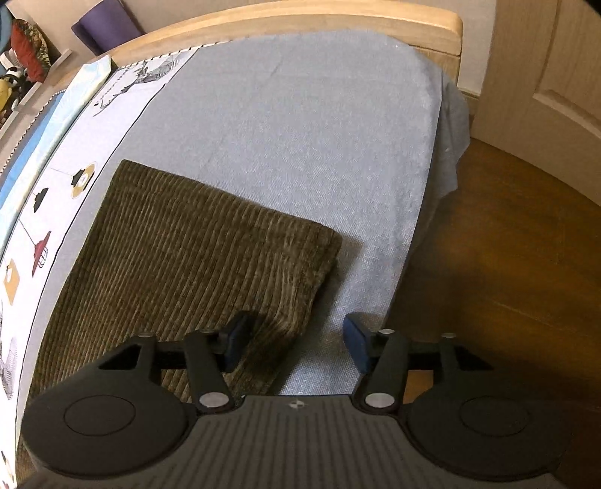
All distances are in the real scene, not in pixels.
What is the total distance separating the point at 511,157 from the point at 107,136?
3.534 feet

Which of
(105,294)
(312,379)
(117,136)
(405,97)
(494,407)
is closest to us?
(494,407)

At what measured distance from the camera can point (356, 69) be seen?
0.863 feet

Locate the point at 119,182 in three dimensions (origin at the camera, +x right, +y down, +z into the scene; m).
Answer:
(-0.176, -0.067, 0.230)

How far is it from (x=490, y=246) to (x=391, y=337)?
0.717m

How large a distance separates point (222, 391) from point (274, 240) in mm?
127

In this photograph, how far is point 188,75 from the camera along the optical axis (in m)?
0.355

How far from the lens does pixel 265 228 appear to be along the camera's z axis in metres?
0.189

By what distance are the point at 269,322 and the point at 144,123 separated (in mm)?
353

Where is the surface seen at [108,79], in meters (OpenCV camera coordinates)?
(-0.495, -0.445, 0.504)

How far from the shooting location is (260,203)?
0.225 m

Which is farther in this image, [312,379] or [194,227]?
[194,227]

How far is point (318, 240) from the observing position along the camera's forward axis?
0.167 metres

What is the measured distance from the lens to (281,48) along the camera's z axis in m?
0.315

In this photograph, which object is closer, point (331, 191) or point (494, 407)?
point (494, 407)

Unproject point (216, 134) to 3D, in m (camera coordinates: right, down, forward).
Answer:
(-0.088, -0.125, 0.274)

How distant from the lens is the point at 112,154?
1.083ft

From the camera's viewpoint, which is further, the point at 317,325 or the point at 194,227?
the point at 194,227

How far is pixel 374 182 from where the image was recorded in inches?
8.19

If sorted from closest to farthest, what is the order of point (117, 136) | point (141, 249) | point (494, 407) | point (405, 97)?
point (494, 407)
point (141, 249)
point (405, 97)
point (117, 136)

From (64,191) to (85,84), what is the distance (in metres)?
0.465

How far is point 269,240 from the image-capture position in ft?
0.599

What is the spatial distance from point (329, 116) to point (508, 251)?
0.659m
